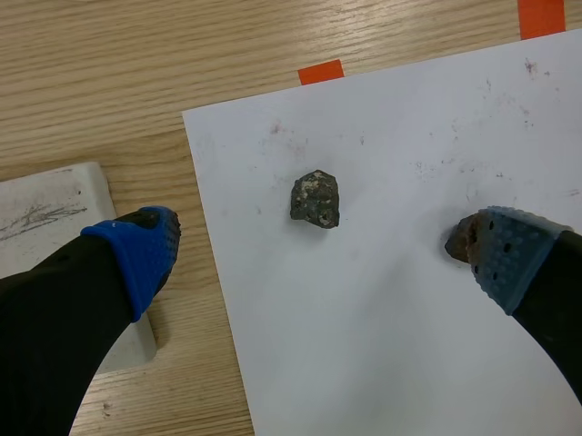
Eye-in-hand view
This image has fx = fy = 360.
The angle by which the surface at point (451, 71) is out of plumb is 90 deg.
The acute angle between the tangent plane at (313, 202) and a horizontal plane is 14 deg.
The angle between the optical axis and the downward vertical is 7 deg.
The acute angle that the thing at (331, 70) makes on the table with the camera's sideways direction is 14 deg.
